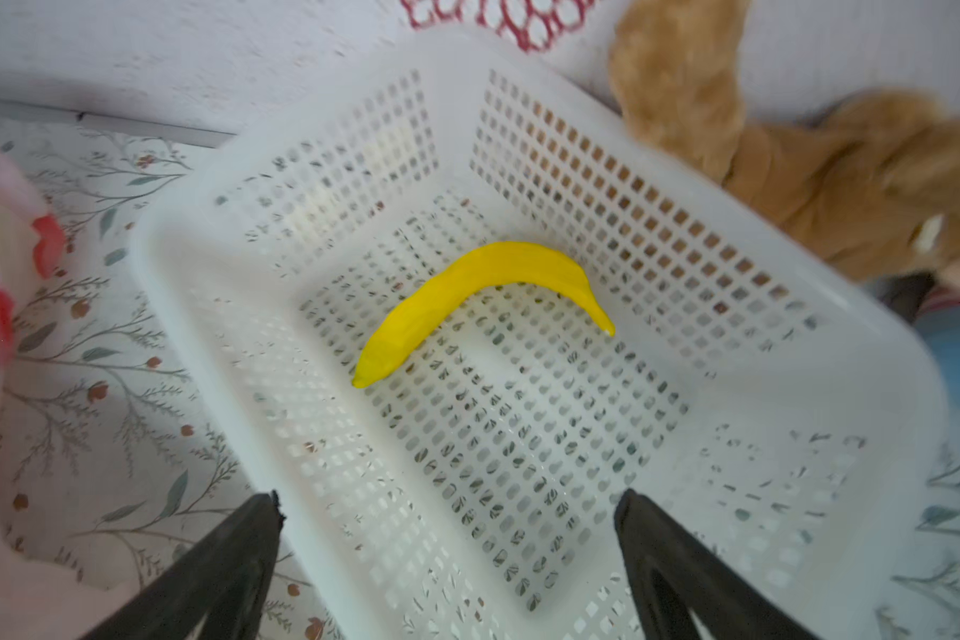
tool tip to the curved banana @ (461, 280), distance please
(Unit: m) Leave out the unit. 0.199
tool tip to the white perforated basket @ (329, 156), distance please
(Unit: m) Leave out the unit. 0.238
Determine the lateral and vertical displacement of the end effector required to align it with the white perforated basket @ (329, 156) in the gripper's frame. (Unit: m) 0.088 to the left, 0.067 up
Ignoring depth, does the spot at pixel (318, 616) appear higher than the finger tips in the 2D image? no
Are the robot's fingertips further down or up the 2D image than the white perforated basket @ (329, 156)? down
